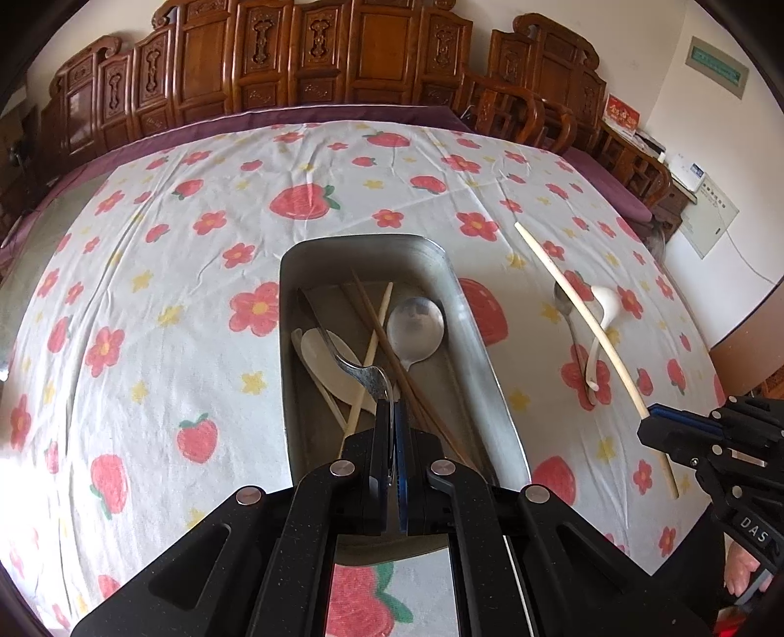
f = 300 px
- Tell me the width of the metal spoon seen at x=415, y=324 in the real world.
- About 45 millimetres
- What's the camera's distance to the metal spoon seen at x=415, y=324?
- About 222 millimetres
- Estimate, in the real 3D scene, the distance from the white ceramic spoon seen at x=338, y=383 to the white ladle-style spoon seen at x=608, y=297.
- About 303 millimetres
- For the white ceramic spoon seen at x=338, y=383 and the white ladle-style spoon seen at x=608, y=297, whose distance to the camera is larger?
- The white ladle-style spoon
